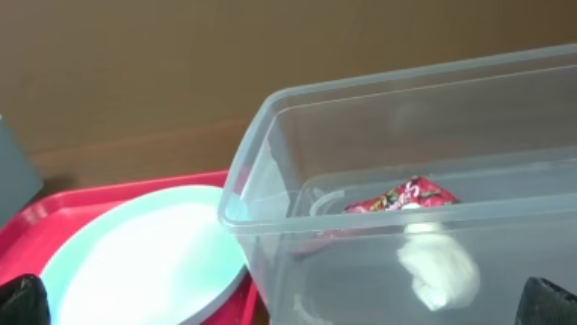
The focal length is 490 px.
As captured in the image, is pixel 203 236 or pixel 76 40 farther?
pixel 76 40

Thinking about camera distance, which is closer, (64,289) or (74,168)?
(64,289)

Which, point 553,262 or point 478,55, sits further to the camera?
point 478,55

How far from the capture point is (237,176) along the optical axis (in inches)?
12.21

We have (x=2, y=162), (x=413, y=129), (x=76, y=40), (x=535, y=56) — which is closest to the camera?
(x=535, y=56)

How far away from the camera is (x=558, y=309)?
85 mm

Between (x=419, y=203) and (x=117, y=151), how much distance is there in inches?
16.67

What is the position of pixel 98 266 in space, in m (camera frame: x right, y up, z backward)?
(-0.163, -0.089, -0.426)

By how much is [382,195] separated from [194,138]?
303mm

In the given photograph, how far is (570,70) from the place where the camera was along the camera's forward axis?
36.0cm

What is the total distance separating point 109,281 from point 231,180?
17.1 centimetres

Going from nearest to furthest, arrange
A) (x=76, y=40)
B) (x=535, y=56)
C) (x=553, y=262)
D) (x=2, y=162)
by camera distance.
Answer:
(x=553, y=262), (x=535, y=56), (x=2, y=162), (x=76, y=40)

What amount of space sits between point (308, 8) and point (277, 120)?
0.224 meters

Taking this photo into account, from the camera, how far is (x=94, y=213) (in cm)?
51.1

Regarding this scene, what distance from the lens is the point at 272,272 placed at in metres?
0.282

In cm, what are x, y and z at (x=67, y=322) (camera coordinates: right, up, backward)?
(-16.6, -11.9, -37.5)

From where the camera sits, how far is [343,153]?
425 mm

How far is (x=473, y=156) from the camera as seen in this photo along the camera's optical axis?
0.413 meters

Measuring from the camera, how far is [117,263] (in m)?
0.425

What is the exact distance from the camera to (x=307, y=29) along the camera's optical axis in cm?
57.4

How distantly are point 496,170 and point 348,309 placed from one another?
0.664 feet

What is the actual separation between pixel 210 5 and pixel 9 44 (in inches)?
11.22

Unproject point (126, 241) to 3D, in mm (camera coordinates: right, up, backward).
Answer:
(-147, -70, -448)
